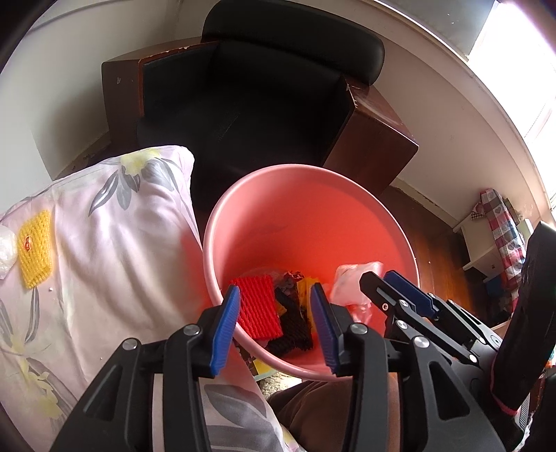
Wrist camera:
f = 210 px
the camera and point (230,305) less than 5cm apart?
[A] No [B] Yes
A
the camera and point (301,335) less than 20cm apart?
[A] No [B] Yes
A
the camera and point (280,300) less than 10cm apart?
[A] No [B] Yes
A
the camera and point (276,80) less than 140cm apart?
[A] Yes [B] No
A
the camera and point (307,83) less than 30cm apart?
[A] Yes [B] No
B
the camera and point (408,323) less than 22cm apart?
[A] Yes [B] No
A
